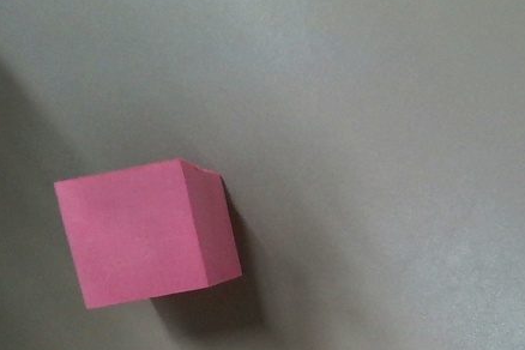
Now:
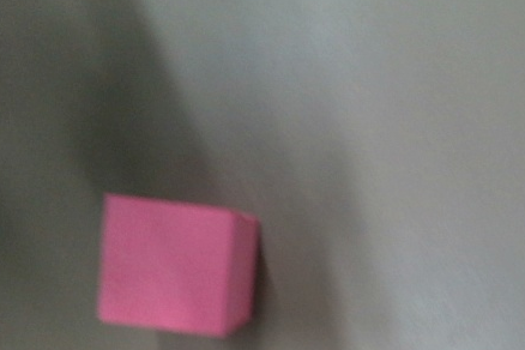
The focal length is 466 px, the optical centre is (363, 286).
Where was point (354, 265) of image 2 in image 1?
[326, 191]
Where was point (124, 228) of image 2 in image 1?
[80, 208]
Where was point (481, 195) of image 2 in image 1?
[433, 80]
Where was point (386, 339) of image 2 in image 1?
[381, 256]
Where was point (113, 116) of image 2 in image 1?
[48, 116]
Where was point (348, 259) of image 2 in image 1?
[319, 186]
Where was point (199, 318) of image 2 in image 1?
[180, 275]
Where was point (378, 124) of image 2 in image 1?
[306, 39]
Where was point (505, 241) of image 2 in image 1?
[471, 119]
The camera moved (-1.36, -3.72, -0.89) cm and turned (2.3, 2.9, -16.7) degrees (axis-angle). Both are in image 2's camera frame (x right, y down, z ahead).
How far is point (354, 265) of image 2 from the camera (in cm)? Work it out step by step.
In image 1: (326, 191)
Lens distortion: small
Without the rotation = (326, 191) rotated by (-2.3, -2.9, 16.7) degrees = (329, 200)
Parallax in y = 200 - 265 = -65 px
Pixels from centre = 200 - 286 = -86 px
Depth = (focal length × move down - pixels from centre × move ahead) / parallax = (466 × (-3.72) - (-86) × (-0.89)) / (-65) = (-1733.52 - 76.54) / (-65) = -1810.06 / (-65) = 27.8 cm
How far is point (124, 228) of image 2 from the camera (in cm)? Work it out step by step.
In image 1: (80, 208)
Lens distortion: small
Without the rotation = (80, 208) rotated by (-2.3, -2.9, 16.7) degrees = (83, 142)
Parallax in y = 142 - 228 = -86 px
Pixels from centre = 142 - 286 = -144 px
Depth = (focal length × move down - pixels from centre × move ahead) / parallax = (466 × (-3.72) - (-144) × (-0.89)) / (-86) = (-1733.52 - 128.16) / (-86) = -1861.68 / (-86) = 21.6 cm
